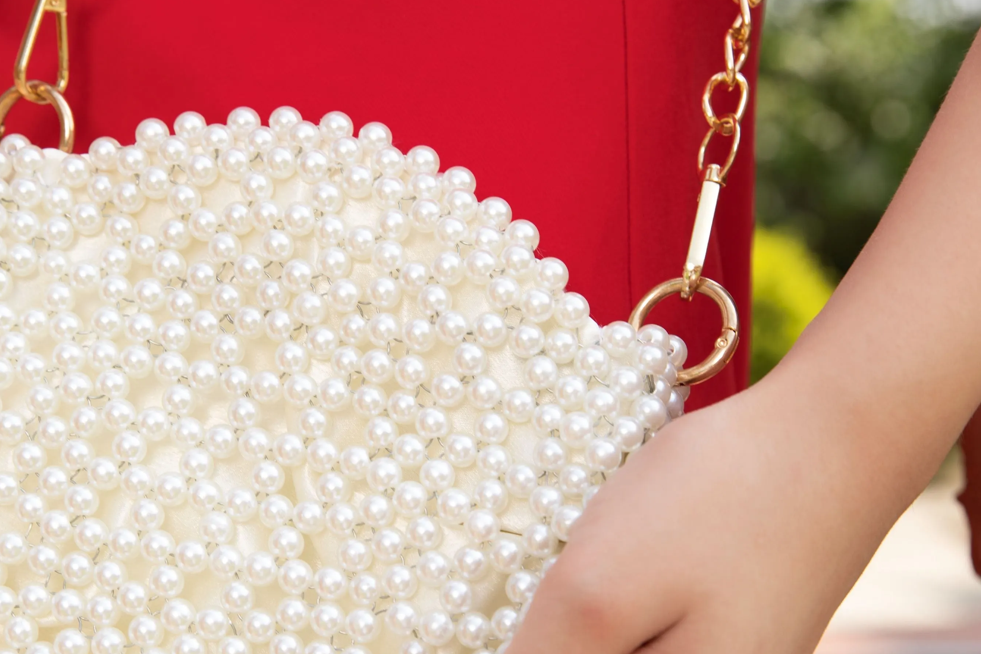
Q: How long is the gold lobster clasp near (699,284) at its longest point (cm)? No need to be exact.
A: 5
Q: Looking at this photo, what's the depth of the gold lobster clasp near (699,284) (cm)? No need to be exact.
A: 51
